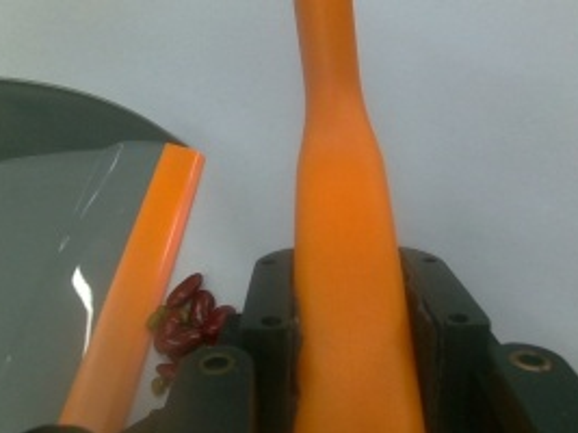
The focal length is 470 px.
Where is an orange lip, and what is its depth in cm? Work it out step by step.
Location: (133, 293)
Endpoints: (111, 281), (160, 299)
Size in the image = √((160 − 111)² + (299 − 281)²) = 52 px
Physical size ≈ 1.8 cm
Depth = focal length × physical size ÷ size in the image = 470 × 1.8 ÷ 52 = 16.3 cm
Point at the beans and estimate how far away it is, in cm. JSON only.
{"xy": [187, 319], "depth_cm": 15.4}
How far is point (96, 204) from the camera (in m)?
0.186
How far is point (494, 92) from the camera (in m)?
0.228
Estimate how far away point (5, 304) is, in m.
0.163
